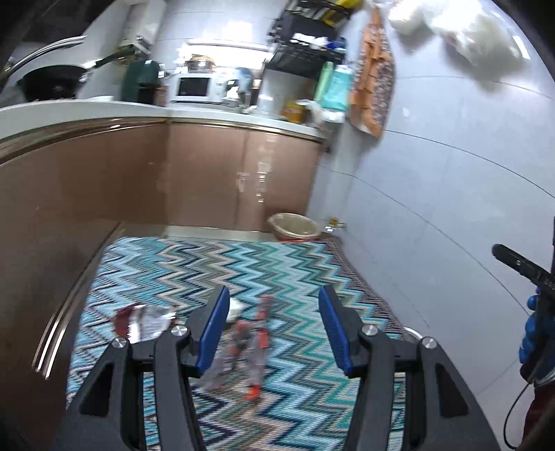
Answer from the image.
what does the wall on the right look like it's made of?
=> Large glossy tiles
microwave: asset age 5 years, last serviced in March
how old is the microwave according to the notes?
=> 5 years
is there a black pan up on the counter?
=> Yes, there's a black pan on the counter at the left.
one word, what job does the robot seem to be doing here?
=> Tidying
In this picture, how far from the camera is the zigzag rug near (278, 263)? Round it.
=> 0.48 m.
